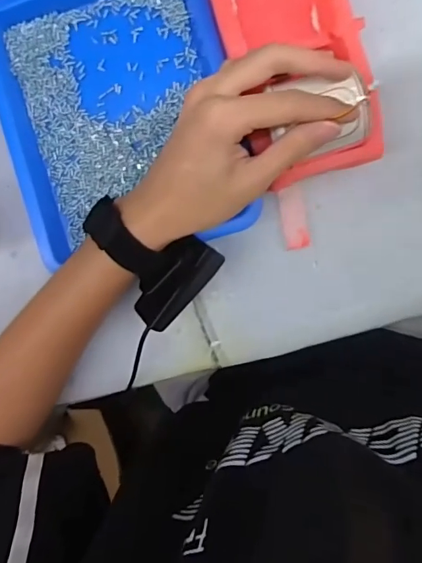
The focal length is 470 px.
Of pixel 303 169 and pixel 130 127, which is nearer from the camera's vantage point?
pixel 303 169

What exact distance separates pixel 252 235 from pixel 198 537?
0.209m

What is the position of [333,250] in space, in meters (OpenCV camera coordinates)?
(0.096, -0.025, 0.375)

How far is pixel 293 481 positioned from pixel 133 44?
33.0 centimetres

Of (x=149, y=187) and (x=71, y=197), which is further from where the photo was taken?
(x=71, y=197)

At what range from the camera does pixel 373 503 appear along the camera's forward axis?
28.1 centimetres

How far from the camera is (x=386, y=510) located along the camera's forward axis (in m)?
0.275

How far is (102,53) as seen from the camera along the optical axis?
350mm

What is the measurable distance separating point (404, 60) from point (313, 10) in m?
0.079

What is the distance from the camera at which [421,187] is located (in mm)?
367

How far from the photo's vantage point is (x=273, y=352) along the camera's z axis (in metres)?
0.384

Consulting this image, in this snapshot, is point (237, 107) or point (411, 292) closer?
point (237, 107)

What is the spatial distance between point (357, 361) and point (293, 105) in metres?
0.341

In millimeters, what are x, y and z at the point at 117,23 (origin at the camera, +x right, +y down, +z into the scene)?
(-73, -203, 346)

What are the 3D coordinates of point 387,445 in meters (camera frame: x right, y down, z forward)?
(0.119, 0.110, 0.338)

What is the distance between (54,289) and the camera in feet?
1.046

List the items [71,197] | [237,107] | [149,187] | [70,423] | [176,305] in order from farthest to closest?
[70,423]
[71,197]
[176,305]
[149,187]
[237,107]

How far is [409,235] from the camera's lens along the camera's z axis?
0.373 meters

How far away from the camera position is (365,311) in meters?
0.379

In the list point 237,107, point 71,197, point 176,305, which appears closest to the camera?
point 237,107

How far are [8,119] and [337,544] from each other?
13.80 inches

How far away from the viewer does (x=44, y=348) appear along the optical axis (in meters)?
0.319

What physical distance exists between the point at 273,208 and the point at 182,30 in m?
0.155
